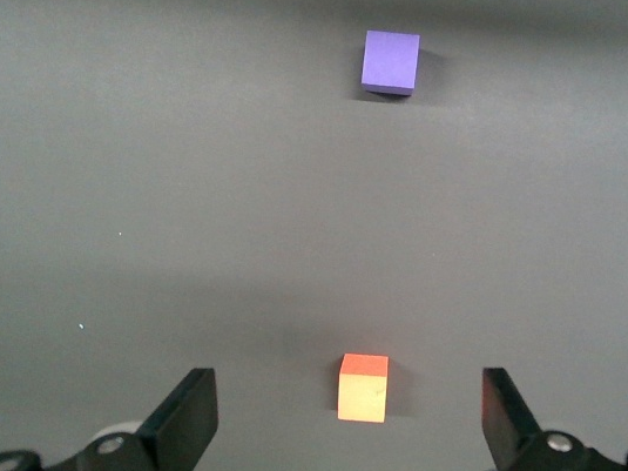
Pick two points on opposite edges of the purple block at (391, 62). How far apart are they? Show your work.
Real size ≈ 5.9 cm
Endpoints: (364, 60), (416, 65)
Size in the image = √((416 - 364)² + (65 - 60)²) = 52 px
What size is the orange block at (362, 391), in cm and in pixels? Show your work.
Real size ≈ 8.2 cm
Endpoints: (360, 421), (365, 355)
Size in the image = √((365 - 360)² + (421 - 355)²) = 66 px
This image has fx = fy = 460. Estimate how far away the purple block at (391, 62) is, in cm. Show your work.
Distance = focal length × real size / size in the image = 460 × 5.9 / 52 = 52.2 cm
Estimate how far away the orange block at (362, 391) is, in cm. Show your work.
Distance = focal length × real size / size in the image = 460 × 8.2 / 66 = 57.2 cm
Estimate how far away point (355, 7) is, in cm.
57.0
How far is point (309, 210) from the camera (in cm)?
60.7
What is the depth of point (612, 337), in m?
0.608
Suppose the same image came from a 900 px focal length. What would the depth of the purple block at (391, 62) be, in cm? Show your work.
Distance = focal length × real size / size in the image = 900 × 5.9 / 52 = 102.1 cm
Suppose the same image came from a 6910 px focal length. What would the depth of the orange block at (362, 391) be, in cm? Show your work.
Distance = focal length × real size / size in the image = 6910 × 8.2 / 66 = 858.5 cm
